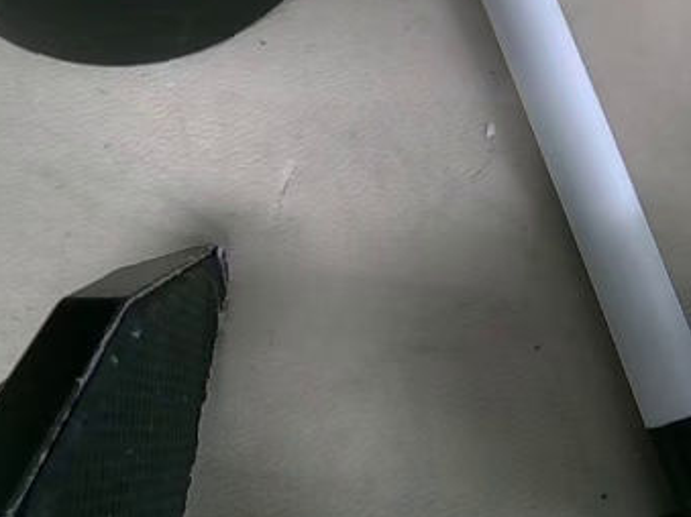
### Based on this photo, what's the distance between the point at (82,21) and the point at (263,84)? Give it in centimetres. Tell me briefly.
approx 2.5 cm

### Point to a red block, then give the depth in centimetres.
I can't see the red block here.

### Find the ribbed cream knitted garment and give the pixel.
I can't find the ribbed cream knitted garment in this picture.

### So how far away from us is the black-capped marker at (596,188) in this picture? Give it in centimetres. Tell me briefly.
Estimated at 9.8 cm.

